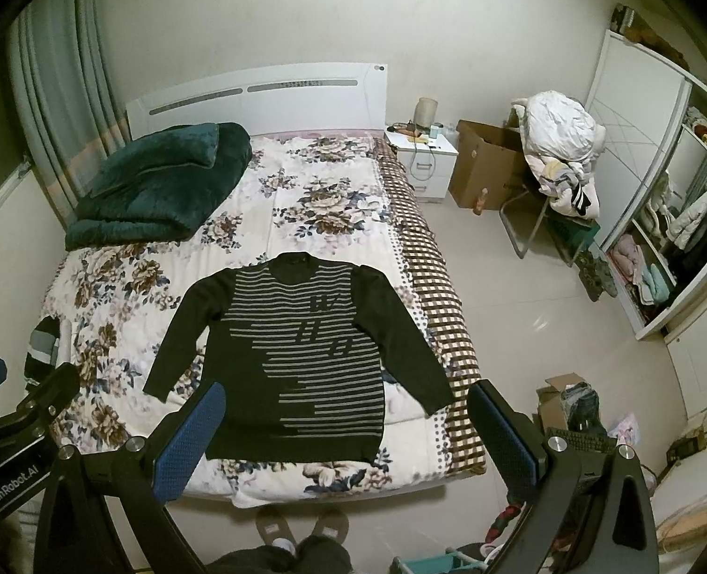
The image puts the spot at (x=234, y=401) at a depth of 643 mm.
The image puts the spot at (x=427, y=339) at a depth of 784 mm.
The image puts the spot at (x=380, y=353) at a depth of 743 mm.
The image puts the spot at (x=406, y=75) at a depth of 1496 mm.
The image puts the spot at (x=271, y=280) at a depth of 879 mm.
